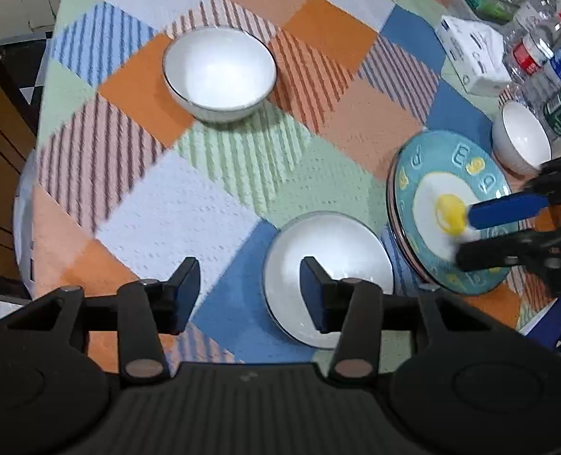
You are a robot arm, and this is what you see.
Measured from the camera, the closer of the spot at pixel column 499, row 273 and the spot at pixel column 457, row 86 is the spot at pixel column 499, row 273.
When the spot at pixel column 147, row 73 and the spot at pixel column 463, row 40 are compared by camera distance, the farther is the spot at pixel column 463, row 40.
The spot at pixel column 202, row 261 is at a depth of 33.1 cm.
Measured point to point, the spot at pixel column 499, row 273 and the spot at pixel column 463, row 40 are 37.6 cm apart.
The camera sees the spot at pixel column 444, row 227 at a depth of 38.2 cm.
